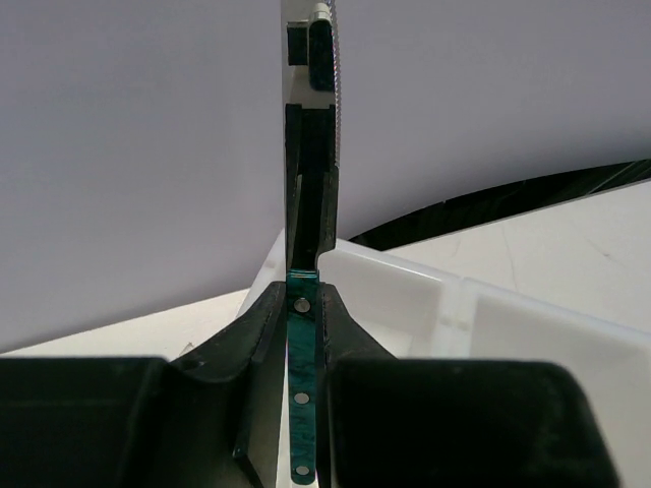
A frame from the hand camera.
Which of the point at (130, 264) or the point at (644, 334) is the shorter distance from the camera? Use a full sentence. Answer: In the comparison between the point at (130, 264) and the point at (644, 334), the closer to the camera is the point at (644, 334).
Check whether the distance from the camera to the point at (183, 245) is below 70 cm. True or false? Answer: True
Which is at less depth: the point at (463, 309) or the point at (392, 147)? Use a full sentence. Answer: Between the point at (463, 309) and the point at (392, 147), the lens is nearest to the point at (463, 309).
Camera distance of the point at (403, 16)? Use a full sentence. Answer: By my estimate, the point at (403, 16) is 22.1 cm from the camera.
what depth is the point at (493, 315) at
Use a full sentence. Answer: The distance from the camera to the point at (493, 315) comes out to 24.6 cm.
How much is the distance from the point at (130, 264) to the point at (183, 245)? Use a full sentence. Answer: A straight line from the point at (130, 264) to the point at (183, 245) would be 3.9 cm long.
